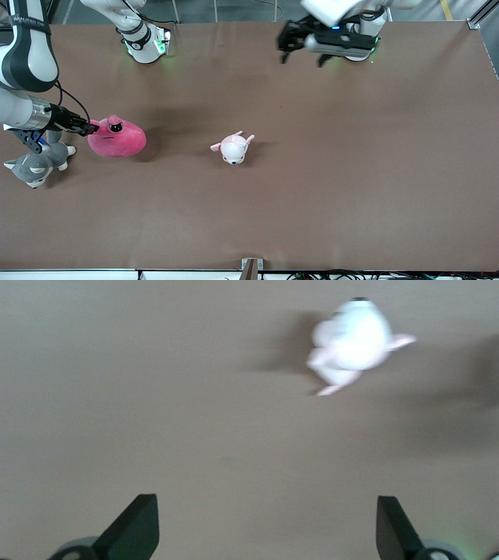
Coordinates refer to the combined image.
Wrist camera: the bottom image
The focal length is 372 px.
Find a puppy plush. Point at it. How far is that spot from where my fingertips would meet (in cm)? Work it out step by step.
Where the fingertips would meet: at (267, 518), depth ≈ 16.4 cm
Puppy plush: at (354, 339), depth ≈ 55.0 cm
Forward = object depth - fingertip depth = 55.0 - 16.4 = 38.6 cm
Right of the fingertips ≈ 10.4 cm
Down from the fingertips ≈ -11.9 cm
Distance = sqrt(forward^2 + right^2 + down^2) = sqrt(38.6^2 + 10.4^2 + (-11.9)^2) = 41.7 cm
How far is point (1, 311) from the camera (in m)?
0.589
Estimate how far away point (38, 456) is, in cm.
62.9
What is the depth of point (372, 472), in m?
0.765
